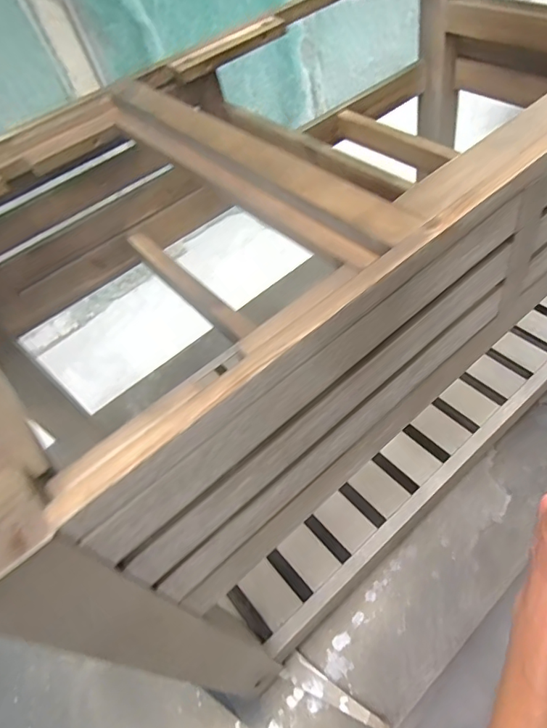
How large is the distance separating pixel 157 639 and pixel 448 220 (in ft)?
1.636

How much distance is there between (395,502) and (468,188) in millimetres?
647

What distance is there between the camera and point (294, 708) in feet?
2.754

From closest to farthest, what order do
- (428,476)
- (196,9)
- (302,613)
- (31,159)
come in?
(31,159)
(302,613)
(428,476)
(196,9)

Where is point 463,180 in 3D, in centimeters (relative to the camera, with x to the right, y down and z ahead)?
(18.6, -17.3, 44.4)

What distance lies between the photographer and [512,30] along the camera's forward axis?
2.978 ft

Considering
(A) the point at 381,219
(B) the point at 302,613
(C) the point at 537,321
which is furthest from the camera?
(C) the point at 537,321

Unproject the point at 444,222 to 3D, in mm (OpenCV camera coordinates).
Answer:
(159, -126, 422)

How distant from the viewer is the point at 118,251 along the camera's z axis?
92.1cm

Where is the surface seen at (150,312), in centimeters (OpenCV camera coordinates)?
(-49.9, -21.1, 214.7)

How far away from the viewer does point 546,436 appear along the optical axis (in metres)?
1.053

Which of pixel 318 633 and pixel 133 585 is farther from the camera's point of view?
pixel 318 633

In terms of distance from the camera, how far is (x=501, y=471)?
40.18 inches

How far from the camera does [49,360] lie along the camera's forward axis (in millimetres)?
2122

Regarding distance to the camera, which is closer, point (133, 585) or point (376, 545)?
point (133, 585)

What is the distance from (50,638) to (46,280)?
0.652 meters

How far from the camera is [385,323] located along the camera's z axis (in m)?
0.427

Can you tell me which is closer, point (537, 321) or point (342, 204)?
point (342, 204)

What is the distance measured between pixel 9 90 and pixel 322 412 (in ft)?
5.873

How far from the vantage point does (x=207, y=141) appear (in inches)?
24.01

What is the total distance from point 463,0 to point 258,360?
39.83 inches

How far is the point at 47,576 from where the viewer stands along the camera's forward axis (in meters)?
0.339

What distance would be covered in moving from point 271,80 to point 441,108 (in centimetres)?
136.2
